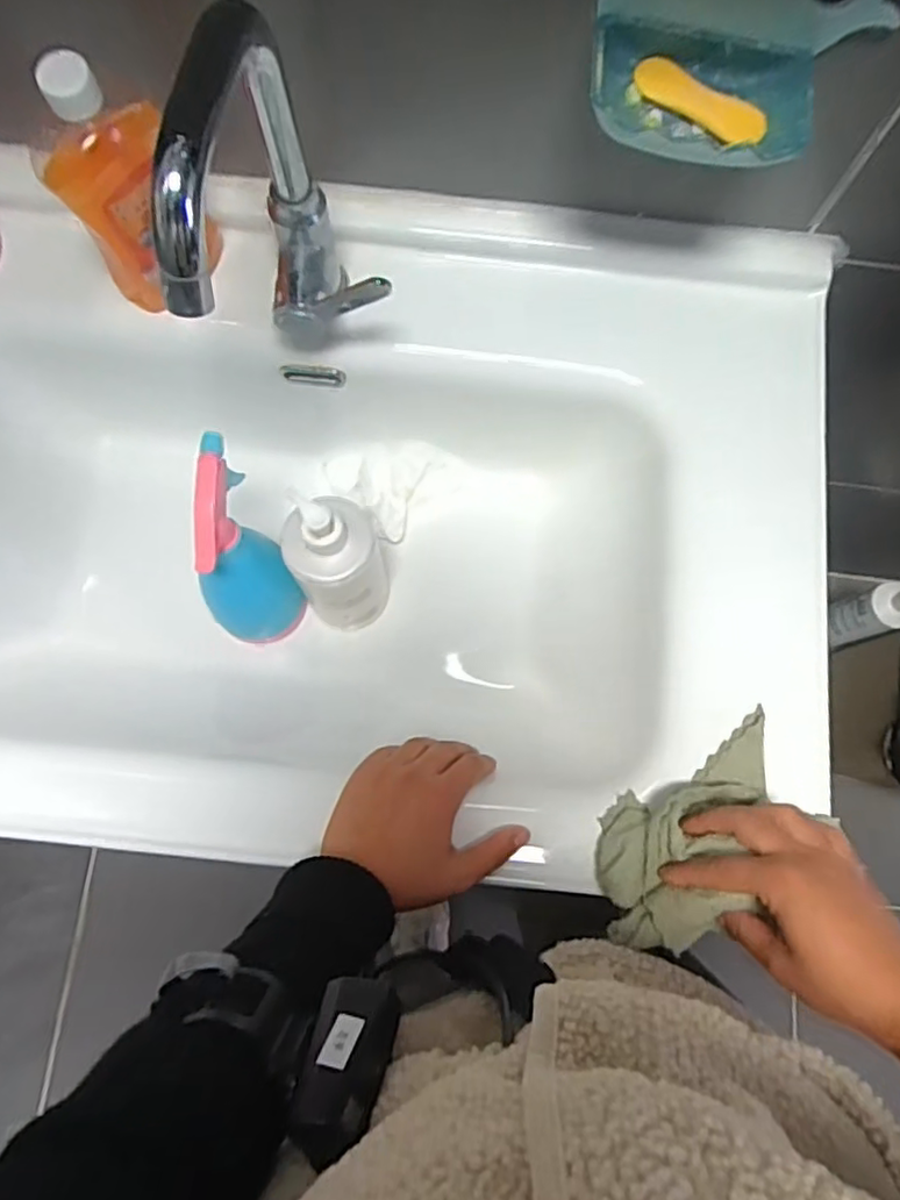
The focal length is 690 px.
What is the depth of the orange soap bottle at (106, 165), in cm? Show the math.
Opposite edges: (48, 51), (163, 311)
Actual span ≈ 18.9 cm
Span in pixels = √((163 − 48)² + (311 − 51)²) = 284 px
Depth = focal length × actual span / span in pixels = 690 × 18.9 / 284 = 45.9 cm
